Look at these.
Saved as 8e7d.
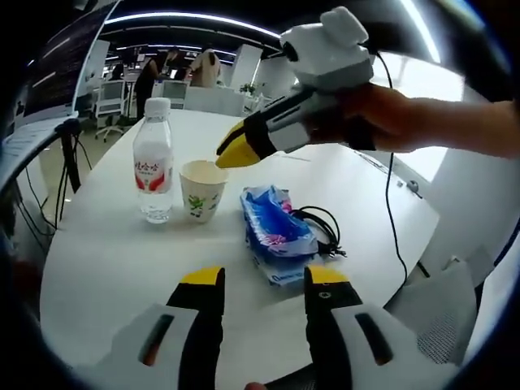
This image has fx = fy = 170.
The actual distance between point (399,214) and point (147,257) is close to 847 mm.
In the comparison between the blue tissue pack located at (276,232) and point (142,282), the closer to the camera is point (142,282).
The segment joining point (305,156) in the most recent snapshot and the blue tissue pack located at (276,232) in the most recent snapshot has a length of 566 mm.
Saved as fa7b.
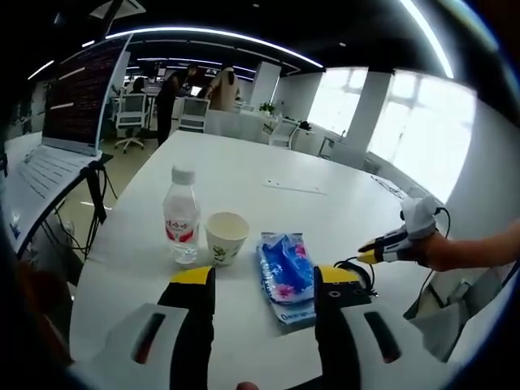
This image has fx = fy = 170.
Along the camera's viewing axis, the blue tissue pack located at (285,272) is 280 mm out.
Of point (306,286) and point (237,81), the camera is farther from point (237,81).
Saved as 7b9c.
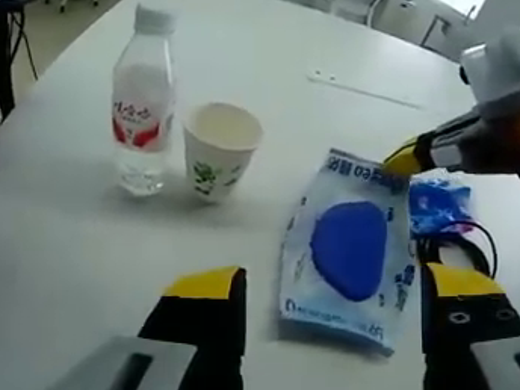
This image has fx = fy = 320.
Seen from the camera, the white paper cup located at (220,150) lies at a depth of 261 mm.
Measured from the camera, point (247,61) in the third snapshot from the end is 4618 mm away.
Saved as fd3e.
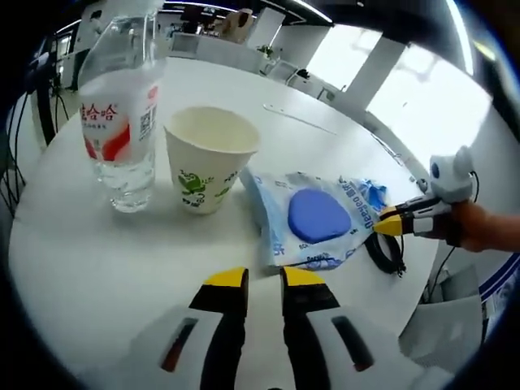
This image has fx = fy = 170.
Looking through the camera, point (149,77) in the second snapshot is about 2282 mm away.
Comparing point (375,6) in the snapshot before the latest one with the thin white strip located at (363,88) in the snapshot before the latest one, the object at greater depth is point (375,6) in the snapshot before the latest one.
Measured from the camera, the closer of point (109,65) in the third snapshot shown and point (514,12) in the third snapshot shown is point (109,65) in the third snapshot shown.
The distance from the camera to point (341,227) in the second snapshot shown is 520 mm.
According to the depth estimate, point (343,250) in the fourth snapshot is 198 mm from the camera.
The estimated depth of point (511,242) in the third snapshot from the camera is 385 mm.
